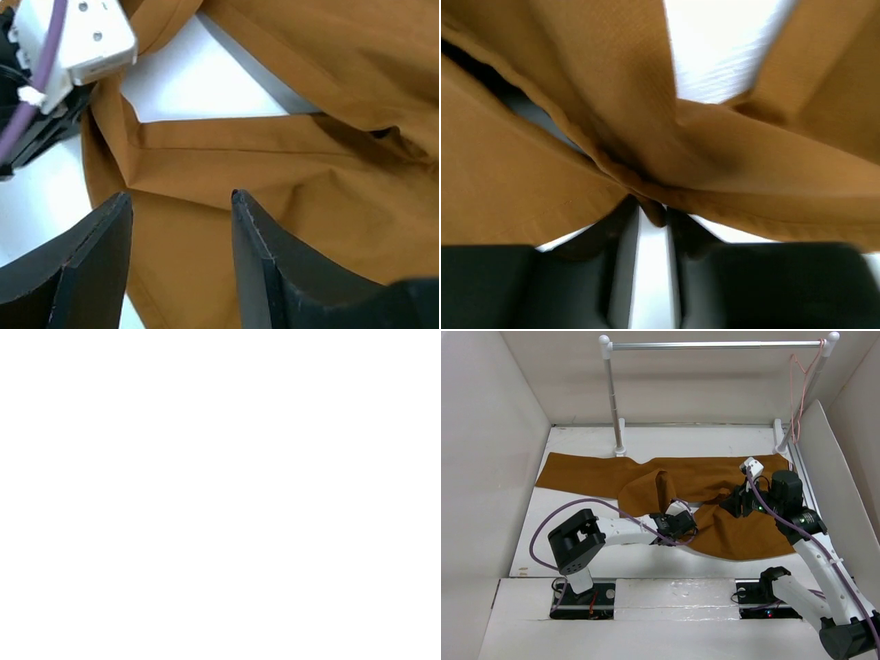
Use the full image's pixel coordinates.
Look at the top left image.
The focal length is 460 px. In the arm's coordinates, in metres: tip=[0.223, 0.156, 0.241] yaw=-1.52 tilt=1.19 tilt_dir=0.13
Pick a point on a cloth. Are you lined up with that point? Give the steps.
Cloth: pixel (367, 14)
Going straight down, the gripper lands at: (248, 249)
Error right in the image ≈ 0.104 m
Error up in the image ≈ 0.176 m
Image right, in the arm's axes = (cos(yaw), sin(yaw)) = (cos(-1.52), sin(-1.52)) = (0.051, -0.999)
Image up, in the arm's axes = (-sin(yaw), cos(yaw)) = (0.999, 0.051)
Move = error right × image right + error up × image up = 0.104 × (0.051, -0.999) + 0.176 × (0.999, 0.051) = (0.181, -0.095) m
Goal = tip + move = (0.223, 0.156) + (0.181, -0.095) = (0.404, 0.061) m
Length of the move = √(0.181² + (-0.095)²) = 0.204 m
Lined up (within 0.02 m)? 0.204 ≥ 0.02, so no
